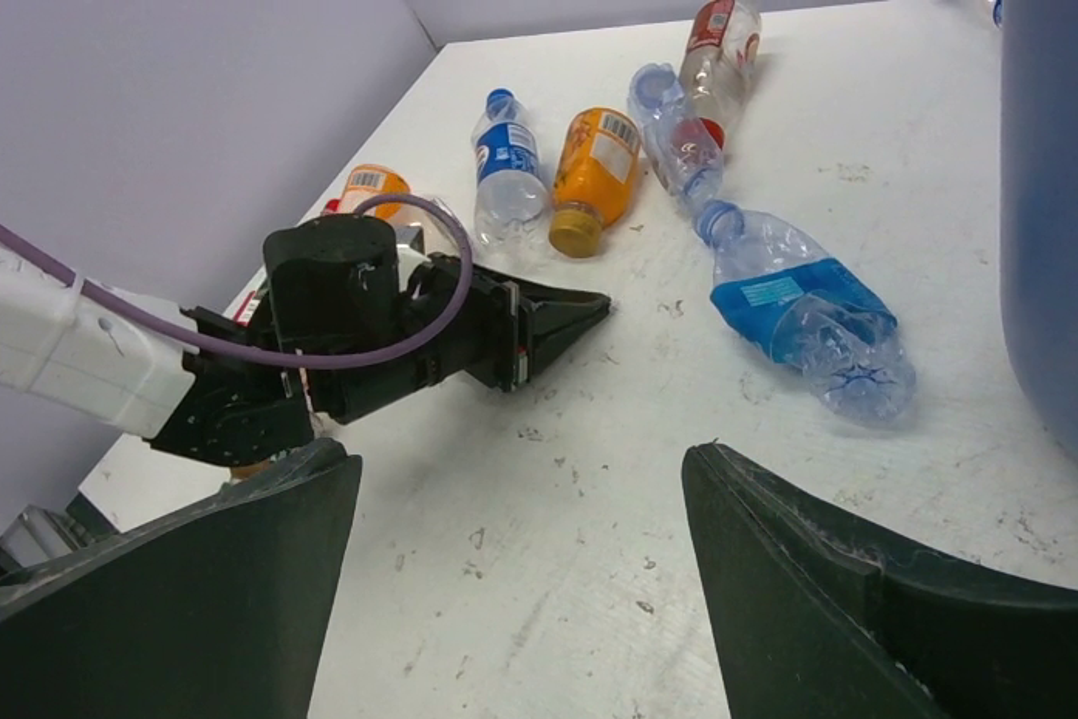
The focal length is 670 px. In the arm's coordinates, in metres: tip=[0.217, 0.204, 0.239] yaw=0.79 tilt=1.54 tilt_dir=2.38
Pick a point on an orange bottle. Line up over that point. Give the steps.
Orange bottle: pixel (602, 143)
Where the gripper would land: (744, 687)
Gap right in the picture ≈ -0.025 m
Gap up in the picture ≈ 0.389 m
Picture right, in the arm's axes = (cos(yaw), sin(yaw)) = (cos(0.79), sin(0.79)) = (0.704, 0.710)
Picture up, in the arm's axes = (-sin(yaw), cos(yaw)) = (-0.710, 0.704)
Move = gap right × picture right + gap up × picture up = -0.025 × (0.704, 0.710) + 0.389 × (-0.710, 0.704) = (-0.294, 0.256) m
Target = tip + move = (0.217, 0.204) + (-0.294, 0.256) = (-0.077, 0.460) m
Distance to move = √((-0.294)² + 0.256²) = 0.390 m
Already lined up (within 0.02 m)? 0.390 ≥ 0.02, so no
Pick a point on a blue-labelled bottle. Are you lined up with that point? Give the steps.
Blue-labelled bottle: pixel (789, 297)
Where the gripper would land: (744, 687)
Gap right in the picture ≈ 0.072 m
Gap up in the picture ≈ 0.196 m
Picture right, in the arm's axes = (cos(yaw), sin(yaw)) = (cos(0.79), sin(0.79)) = (0.704, 0.710)
Picture up, in the arm's axes = (-sin(yaw), cos(yaw)) = (-0.710, 0.704)
Move = gap right × picture right + gap up × picture up = 0.072 × (0.704, 0.710) + 0.196 × (-0.710, 0.704) = (-0.088, 0.189) m
Target = tip + move = (0.217, 0.204) + (-0.088, 0.189) = (0.129, 0.393) m
Distance to move = √((-0.088)² + 0.189²) = 0.208 m
Lined up (within 0.02 m)? 0.208 ≥ 0.02, so no
